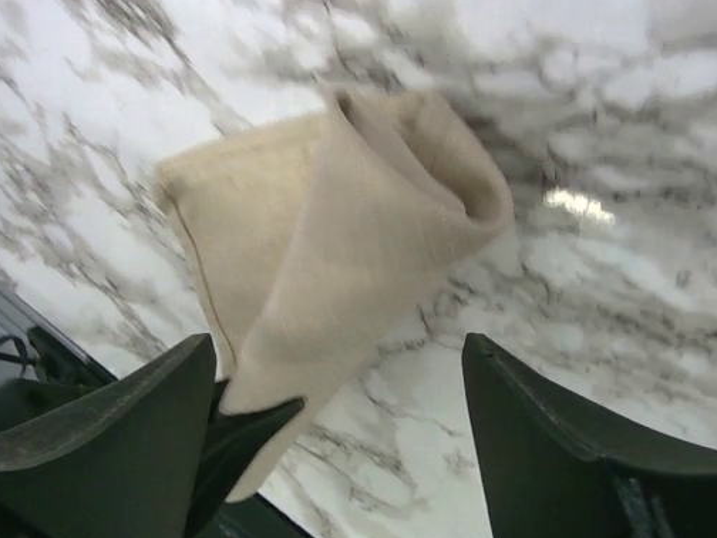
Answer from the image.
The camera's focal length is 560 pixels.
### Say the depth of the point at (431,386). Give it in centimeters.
26.3

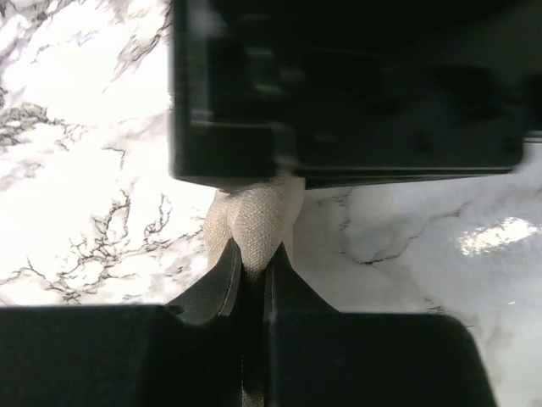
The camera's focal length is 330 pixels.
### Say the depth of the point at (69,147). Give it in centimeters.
20.3

